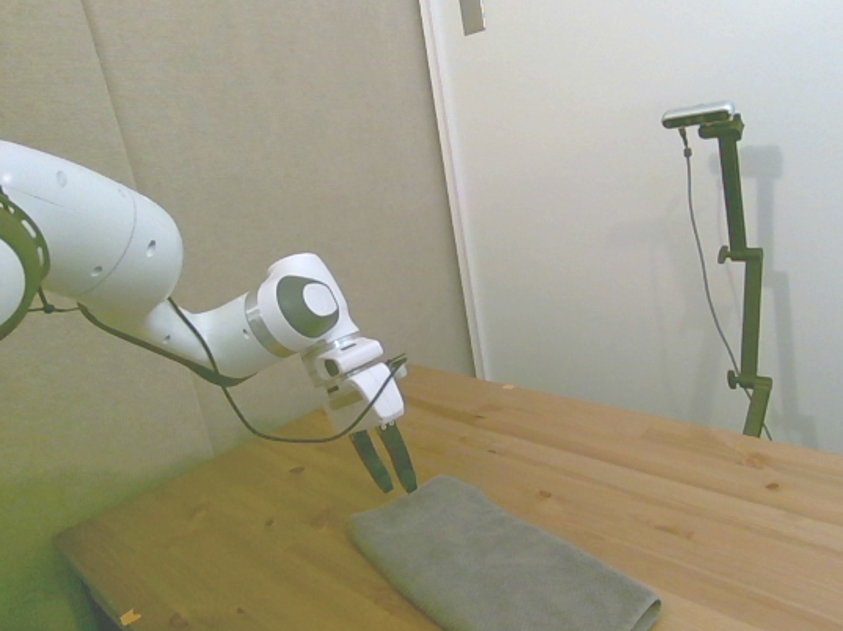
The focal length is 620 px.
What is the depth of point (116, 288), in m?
0.535
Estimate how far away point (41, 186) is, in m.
0.469
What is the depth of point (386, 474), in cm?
89.0
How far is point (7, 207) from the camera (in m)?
0.432
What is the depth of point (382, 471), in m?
0.888
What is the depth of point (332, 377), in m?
0.802
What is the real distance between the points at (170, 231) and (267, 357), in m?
0.227
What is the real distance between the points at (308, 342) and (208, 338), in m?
0.117
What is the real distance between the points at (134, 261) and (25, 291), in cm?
12.3
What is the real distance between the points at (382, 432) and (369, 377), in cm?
7.8
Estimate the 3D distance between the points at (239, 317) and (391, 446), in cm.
24.9
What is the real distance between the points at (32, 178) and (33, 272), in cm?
9.3
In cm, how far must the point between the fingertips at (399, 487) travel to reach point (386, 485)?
4.0
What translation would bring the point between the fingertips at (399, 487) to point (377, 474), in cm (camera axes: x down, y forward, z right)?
-0.9, 2.9, -3.6
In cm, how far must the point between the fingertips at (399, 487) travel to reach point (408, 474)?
5.3
